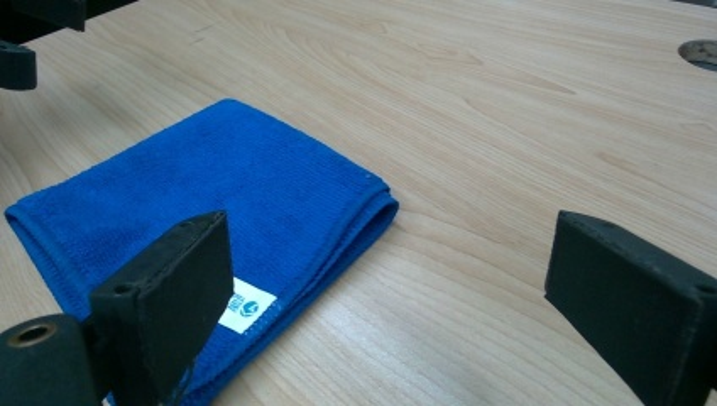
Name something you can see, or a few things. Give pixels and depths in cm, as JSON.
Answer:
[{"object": "cloth", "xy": [210, 193], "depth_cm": 20.1}]

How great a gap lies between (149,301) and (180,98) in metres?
0.28

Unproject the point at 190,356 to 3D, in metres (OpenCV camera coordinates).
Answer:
(-0.033, 0.031, 0.073)

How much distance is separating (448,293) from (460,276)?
0.035 ft

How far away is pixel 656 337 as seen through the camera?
64 millimetres

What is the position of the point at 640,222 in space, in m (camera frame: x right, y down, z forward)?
(0.142, 0.010, 0.184)

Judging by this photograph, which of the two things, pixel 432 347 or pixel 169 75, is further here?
pixel 169 75

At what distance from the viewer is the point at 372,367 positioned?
15.0 cm

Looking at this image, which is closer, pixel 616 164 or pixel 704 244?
pixel 704 244

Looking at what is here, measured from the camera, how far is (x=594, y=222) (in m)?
0.08

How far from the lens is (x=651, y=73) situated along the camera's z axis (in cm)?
26.5

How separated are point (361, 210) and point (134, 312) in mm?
124

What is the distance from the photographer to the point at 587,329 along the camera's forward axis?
8.1cm

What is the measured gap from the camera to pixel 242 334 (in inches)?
5.81

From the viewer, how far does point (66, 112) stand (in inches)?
11.74

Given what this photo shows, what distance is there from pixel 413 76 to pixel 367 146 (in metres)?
0.09

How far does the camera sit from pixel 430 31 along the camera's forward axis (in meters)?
0.33
